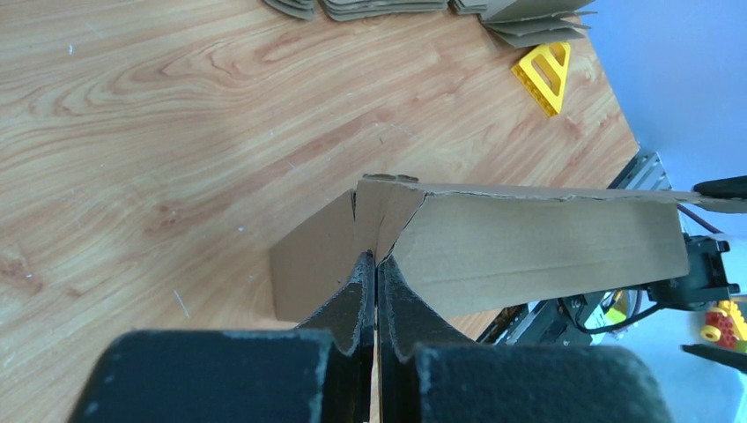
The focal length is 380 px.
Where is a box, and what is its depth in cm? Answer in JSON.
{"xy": [496, 247], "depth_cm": 19.8}
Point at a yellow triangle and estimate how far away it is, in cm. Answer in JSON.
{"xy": [548, 59], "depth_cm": 53.9}
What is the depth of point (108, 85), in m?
0.279
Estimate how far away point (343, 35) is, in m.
0.389
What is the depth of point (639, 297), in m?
0.582
